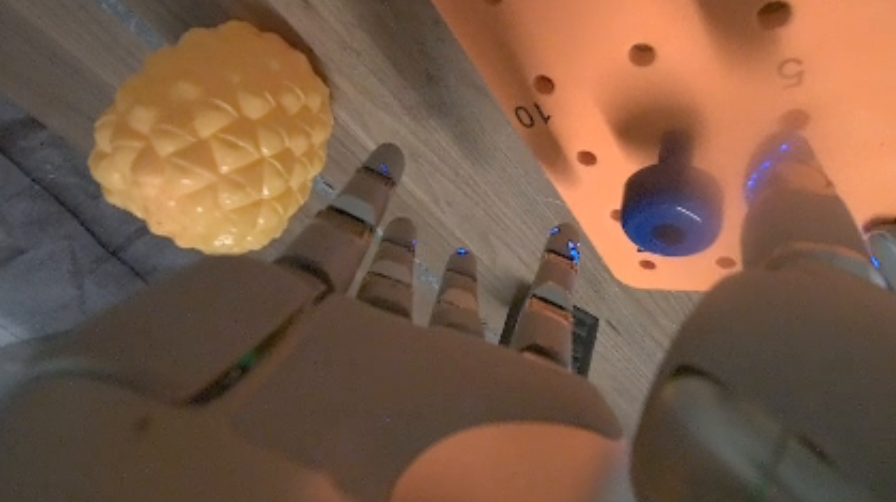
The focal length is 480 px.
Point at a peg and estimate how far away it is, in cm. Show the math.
Pixel: (670, 208)
Endpoints: (644, 167), (697, 252)
Size in the image = √((697 - 644)² + (252 - 167)²) = 100 px
Actual size ≈ 3.2 cm
Depth = focal length × actual size / size in the image = 480 × 3.2 / 100 = 15.4 cm
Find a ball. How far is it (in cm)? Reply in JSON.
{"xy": [217, 133], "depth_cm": 18.0}
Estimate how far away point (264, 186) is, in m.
0.20
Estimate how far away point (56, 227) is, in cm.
41.3
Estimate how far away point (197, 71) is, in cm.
18.5
